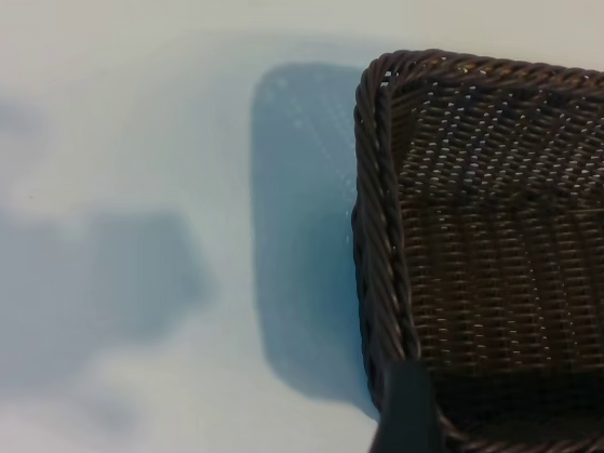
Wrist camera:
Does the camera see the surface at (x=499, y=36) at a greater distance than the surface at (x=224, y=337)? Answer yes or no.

yes

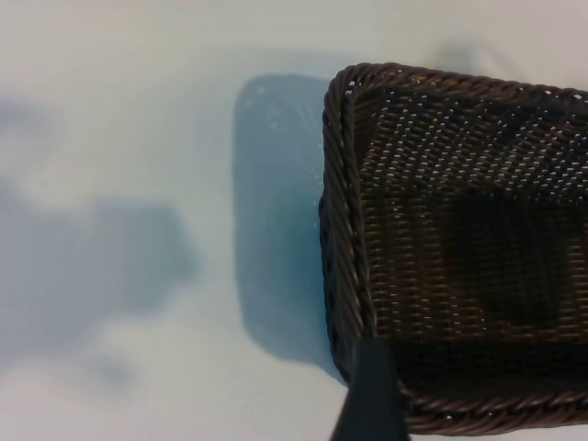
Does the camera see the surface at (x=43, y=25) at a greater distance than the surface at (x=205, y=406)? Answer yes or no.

yes

